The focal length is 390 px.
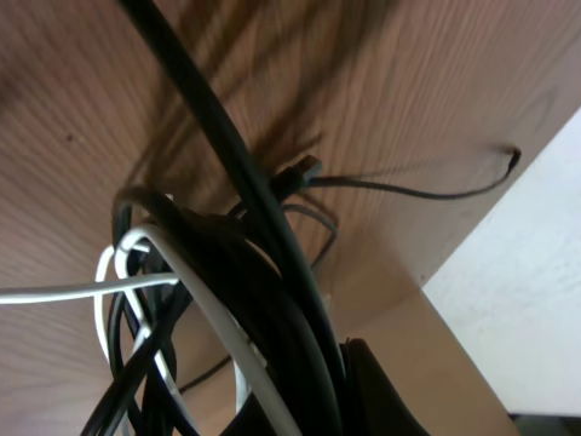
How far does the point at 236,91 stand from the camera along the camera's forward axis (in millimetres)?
145

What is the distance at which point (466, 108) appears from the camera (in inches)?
9.93

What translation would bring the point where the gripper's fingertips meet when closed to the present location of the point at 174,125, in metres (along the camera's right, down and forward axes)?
(-0.049, -0.067, 0.050)

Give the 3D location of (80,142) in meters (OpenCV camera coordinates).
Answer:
(-0.067, -0.024, 0.133)

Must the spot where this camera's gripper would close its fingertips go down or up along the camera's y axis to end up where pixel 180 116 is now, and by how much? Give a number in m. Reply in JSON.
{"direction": "up", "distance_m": 0.070}

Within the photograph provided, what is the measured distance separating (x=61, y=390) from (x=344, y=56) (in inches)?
12.68

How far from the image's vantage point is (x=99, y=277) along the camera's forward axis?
19.9cm

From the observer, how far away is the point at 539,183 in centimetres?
49.4

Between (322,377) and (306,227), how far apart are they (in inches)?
8.66

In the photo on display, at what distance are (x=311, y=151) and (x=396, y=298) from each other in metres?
0.79

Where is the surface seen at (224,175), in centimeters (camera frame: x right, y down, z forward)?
(-3.0, -2.0, 18.6)

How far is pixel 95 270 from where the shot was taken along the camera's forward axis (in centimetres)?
20.0

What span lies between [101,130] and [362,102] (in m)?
0.12

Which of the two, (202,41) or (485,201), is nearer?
(202,41)

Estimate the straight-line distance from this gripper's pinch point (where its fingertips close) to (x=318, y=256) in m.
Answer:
0.26

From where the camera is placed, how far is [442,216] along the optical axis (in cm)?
47.5

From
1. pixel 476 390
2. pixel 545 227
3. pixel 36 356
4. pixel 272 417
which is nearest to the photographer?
pixel 272 417

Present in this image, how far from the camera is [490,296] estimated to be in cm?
73.3

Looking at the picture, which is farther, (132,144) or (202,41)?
(132,144)

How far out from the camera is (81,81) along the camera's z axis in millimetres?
115

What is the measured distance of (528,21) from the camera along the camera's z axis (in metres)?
0.20

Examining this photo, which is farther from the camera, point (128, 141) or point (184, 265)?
point (128, 141)

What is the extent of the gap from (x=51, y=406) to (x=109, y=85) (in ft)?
1.07

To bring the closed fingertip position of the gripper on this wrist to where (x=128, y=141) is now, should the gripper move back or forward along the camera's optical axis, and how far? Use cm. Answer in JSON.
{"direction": "forward", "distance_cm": 4.7}

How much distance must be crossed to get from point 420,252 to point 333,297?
0.545 ft

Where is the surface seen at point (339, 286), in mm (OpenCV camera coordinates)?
(65, 90, 512)

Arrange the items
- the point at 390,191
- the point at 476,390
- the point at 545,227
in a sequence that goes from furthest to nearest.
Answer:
the point at 476,390
the point at 545,227
the point at 390,191
